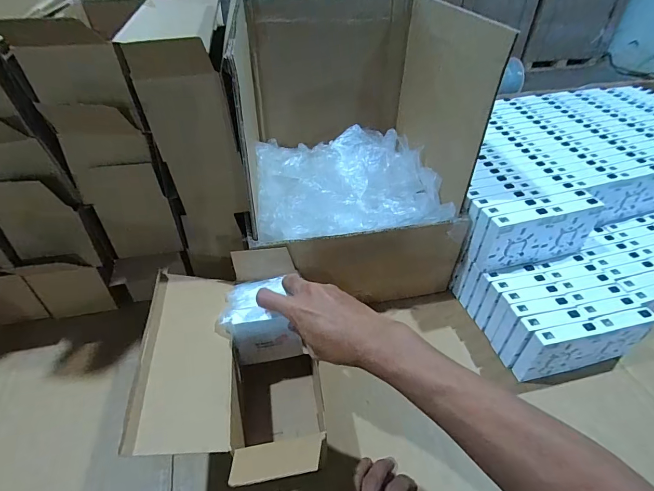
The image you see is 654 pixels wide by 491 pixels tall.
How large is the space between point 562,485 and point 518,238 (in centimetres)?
30.7

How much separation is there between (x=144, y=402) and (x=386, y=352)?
23.0 centimetres

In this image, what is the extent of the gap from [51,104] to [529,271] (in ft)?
2.039

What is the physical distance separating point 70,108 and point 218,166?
15.7 centimetres

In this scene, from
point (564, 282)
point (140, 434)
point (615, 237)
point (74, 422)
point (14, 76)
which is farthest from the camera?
point (615, 237)

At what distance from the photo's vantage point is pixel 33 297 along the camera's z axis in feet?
1.723

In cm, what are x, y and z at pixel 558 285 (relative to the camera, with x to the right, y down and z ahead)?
(31.8, 5.4, 50.5)

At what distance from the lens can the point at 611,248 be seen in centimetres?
56.2

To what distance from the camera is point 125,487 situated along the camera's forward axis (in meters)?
0.398

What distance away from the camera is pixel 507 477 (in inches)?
11.50

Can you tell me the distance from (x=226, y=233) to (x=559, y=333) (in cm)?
45.7

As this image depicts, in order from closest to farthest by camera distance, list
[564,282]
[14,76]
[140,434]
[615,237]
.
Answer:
[140,434] → [14,76] → [564,282] → [615,237]

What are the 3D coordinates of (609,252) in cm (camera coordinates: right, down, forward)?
(42.7, 1.0, 55.4)

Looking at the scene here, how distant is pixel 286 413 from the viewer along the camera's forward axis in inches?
17.96

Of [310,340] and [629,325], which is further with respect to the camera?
[629,325]

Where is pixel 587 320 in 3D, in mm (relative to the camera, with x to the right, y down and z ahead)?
(329, 94, 464)

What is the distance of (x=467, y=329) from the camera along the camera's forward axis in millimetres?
557

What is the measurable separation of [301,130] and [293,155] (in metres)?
0.112

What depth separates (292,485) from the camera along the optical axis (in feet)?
1.326

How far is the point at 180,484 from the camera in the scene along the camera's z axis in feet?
1.306

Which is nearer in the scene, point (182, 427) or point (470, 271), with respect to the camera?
point (182, 427)

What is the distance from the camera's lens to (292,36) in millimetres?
584

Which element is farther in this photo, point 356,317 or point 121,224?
point 121,224
